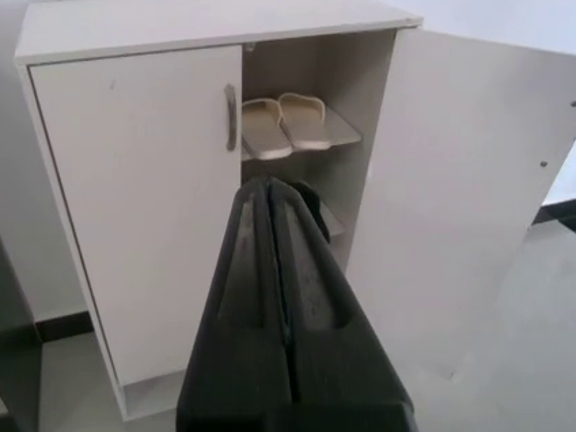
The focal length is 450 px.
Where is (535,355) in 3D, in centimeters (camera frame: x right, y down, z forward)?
(54.4, 30.9, 109.4)

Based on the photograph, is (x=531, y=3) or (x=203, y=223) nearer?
(x=203, y=223)

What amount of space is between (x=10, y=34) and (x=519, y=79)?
672 mm

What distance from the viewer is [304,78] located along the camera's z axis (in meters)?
0.845

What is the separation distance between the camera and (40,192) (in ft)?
2.543

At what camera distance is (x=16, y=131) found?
0.697m

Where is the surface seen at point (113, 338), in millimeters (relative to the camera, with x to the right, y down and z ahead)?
(-278, 196, 697)

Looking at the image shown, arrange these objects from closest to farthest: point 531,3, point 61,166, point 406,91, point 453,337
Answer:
point 61,166 → point 406,91 → point 453,337 → point 531,3

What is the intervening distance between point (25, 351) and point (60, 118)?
0.590 metres

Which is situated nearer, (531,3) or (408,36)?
(408,36)

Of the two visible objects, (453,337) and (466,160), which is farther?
(453,337)

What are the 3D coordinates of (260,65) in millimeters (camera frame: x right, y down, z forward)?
(-52, -264, 799)

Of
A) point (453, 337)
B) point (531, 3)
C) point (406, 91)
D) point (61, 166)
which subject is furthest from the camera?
point (531, 3)

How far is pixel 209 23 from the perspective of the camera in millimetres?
520

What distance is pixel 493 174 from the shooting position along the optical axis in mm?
611

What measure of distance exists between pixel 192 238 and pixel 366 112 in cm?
31.7

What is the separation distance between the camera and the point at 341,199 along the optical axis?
0.827m

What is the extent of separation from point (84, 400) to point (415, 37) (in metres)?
0.886

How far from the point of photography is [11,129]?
2.275 ft

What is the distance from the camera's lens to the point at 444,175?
0.648m

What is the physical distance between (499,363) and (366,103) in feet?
2.310

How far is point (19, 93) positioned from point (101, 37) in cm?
29.4

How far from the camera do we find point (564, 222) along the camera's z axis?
146.8cm
